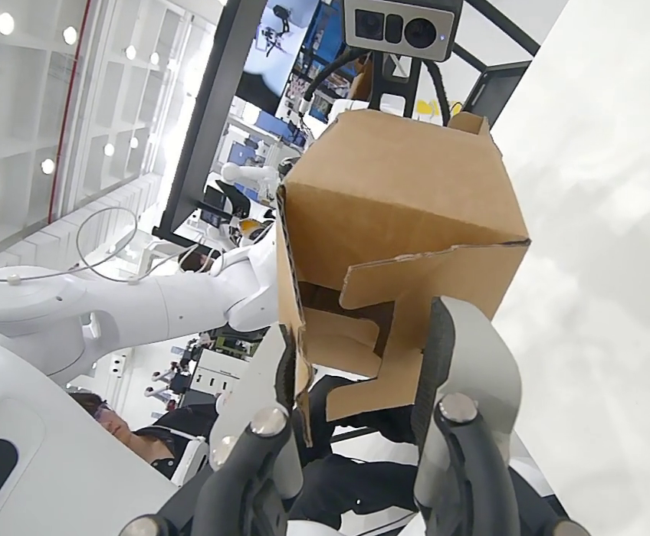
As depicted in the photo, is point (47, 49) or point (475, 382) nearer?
point (475, 382)

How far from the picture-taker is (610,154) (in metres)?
0.340

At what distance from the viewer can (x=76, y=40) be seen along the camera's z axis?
4619mm

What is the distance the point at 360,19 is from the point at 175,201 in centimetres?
74.4

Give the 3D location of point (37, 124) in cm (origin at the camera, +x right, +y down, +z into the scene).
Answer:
(-317.9, -157.5, 455.3)

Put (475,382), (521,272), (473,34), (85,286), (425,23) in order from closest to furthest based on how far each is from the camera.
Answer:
(475,382) → (425,23) → (521,272) → (85,286) → (473,34)

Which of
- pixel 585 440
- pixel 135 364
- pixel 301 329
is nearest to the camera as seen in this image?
pixel 301 329

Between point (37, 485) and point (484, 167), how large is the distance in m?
0.338

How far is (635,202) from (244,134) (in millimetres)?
4004

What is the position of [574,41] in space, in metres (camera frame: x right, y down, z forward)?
(0.314, -0.289, 0.449)

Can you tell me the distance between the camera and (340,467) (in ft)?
2.836

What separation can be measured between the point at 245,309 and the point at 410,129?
389mm

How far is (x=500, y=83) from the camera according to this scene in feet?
3.175

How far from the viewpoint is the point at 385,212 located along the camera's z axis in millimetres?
119

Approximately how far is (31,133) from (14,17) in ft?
3.841

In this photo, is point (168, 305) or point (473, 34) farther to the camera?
point (473, 34)

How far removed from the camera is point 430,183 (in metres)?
0.130

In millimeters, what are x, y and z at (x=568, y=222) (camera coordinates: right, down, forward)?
(252, -47, 361)

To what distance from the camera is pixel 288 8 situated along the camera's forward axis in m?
3.024

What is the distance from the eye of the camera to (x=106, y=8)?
4.503 m

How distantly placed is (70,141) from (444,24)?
5686mm

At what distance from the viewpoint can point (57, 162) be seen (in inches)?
193.08
